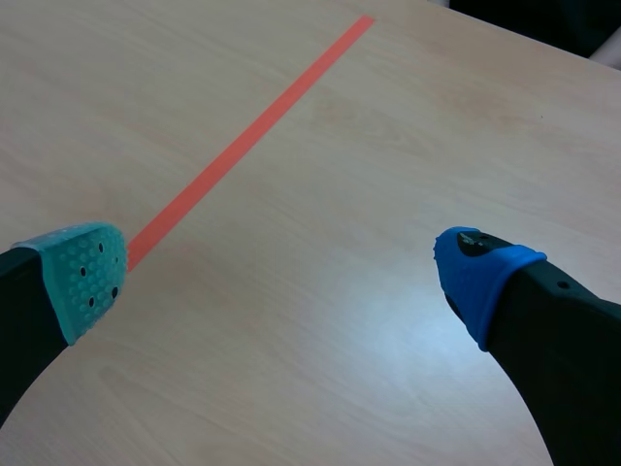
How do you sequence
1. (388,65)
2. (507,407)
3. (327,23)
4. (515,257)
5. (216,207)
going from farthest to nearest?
(327,23) → (388,65) → (216,207) → (507,407) → (515,257)

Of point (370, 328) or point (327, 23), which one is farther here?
point (327, 23)

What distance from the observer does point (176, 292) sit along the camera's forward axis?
1.002 ft

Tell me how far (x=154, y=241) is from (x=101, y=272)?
0.24m

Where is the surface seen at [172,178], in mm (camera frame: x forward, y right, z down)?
(364, -139, -51)

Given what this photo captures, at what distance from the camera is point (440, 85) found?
0.47 m

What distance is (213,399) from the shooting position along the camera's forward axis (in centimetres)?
26.7

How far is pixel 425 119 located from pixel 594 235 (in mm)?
210

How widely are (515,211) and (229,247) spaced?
28.1 centimetres

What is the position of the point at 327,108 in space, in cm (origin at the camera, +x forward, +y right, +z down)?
(43.3, 1.2, -14.0)

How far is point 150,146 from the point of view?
1.255ft

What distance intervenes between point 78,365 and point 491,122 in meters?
0.47

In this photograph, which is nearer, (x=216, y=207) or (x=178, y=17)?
(x=216, y=207)

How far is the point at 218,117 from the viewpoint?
16.20 inches

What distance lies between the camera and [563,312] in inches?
2.67

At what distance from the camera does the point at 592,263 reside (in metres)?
0.35

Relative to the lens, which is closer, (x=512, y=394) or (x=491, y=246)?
(x=491, y=246)

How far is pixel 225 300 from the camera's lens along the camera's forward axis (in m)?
0.30

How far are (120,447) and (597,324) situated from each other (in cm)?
28.5

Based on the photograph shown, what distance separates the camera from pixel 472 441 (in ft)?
0.87

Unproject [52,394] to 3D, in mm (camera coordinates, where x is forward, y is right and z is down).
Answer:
(260, -183, 113)

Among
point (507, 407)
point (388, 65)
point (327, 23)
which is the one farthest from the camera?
point (327, 23)

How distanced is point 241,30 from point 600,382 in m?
0.55
